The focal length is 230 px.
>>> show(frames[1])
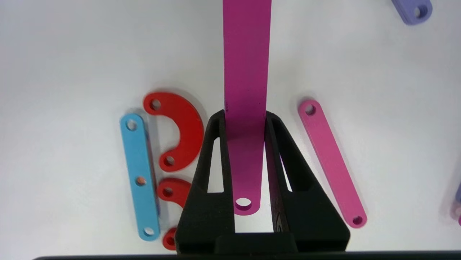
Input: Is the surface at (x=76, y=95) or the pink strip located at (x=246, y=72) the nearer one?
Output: the pink strip located at (x=246, y=72)
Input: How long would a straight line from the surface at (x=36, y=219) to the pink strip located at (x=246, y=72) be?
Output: 26.0 cm
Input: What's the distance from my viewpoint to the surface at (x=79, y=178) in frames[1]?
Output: 21.9 cm
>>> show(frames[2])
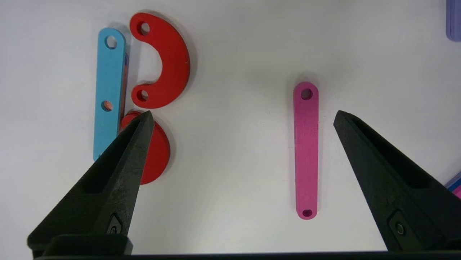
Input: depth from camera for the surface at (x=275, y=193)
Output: 21.8 cm
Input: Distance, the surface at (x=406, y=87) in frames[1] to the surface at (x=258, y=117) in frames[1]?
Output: 15.4 cm
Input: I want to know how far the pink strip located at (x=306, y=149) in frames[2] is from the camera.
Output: 19.2 cm
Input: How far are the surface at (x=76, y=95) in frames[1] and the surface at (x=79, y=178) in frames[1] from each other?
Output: 7.8 cm
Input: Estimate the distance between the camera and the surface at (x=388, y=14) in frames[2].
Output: 15.8 cm
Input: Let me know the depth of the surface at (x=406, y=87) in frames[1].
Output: 19.2 cm
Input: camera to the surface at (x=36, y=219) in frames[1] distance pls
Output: 22.9 cm
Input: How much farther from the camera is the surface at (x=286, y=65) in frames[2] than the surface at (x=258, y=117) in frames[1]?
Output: 5.5 cm
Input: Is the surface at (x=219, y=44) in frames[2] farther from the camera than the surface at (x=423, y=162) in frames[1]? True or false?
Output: false
